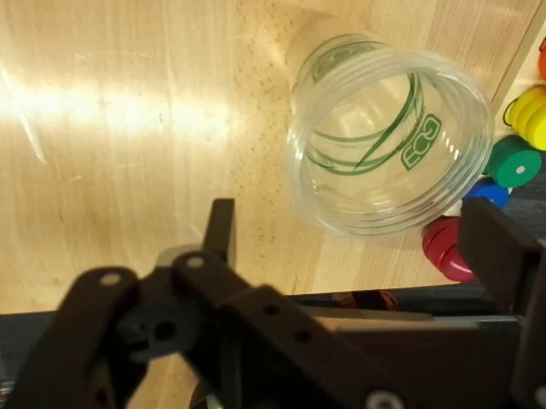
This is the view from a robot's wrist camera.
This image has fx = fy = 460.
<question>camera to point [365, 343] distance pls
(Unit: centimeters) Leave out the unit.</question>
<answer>9</answer>
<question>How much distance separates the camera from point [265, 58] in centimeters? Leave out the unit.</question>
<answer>30</answer>
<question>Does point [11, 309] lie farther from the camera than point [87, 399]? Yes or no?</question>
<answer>yes</answer>
